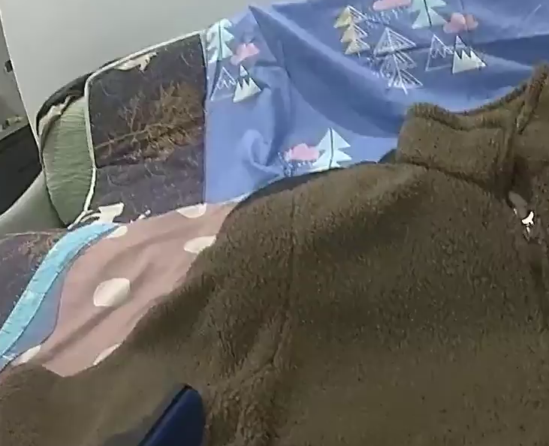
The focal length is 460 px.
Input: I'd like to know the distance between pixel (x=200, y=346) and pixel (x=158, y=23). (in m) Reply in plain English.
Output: Measured point to point, pixel (x=200, y=346) and pixel (x=158, y=23) are 1.333 m apart.
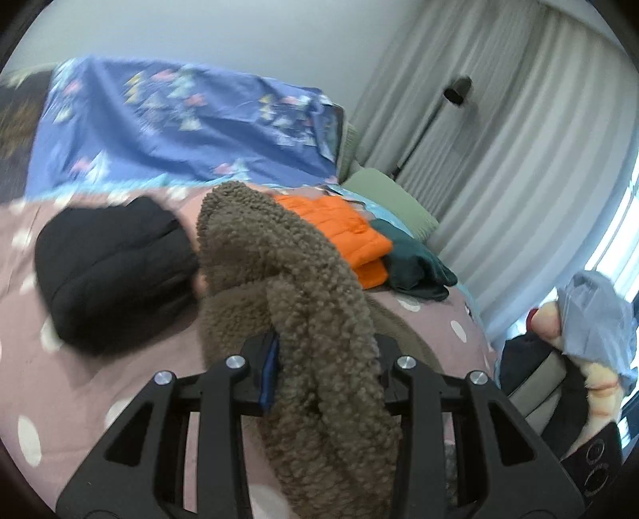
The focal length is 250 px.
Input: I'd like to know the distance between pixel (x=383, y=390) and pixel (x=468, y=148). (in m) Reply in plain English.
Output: Measured point to point, pixel (x=383, y=390) and pixel (x=468, y=148) are 1.319 m apart.
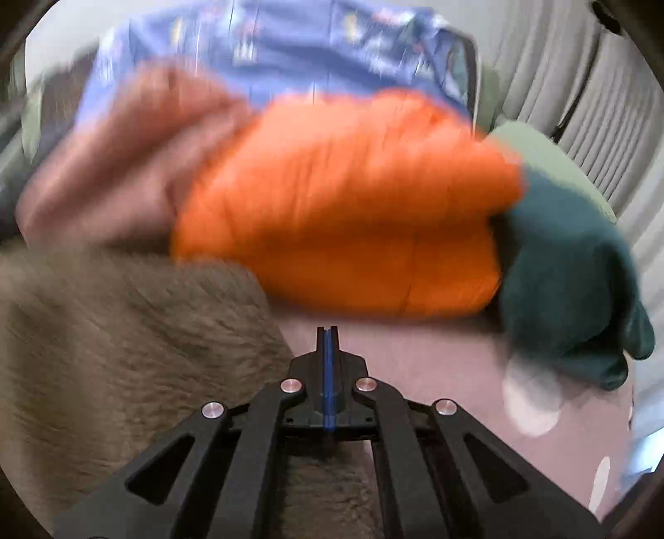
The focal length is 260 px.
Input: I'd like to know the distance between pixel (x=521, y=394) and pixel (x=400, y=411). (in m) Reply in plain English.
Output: Measured point to point, pixel (x=521, y=394) and pixel (x=400, y=411) are 0.111 m apart.
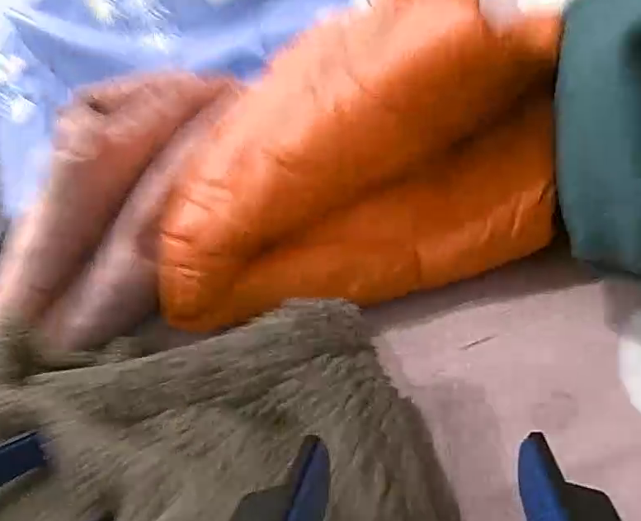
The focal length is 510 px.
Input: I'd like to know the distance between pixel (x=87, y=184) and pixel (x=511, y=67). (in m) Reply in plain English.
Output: Measured point to point, pixel (x=87, y=184) and pixel (x=511, y=67) are 0.234 m apart.
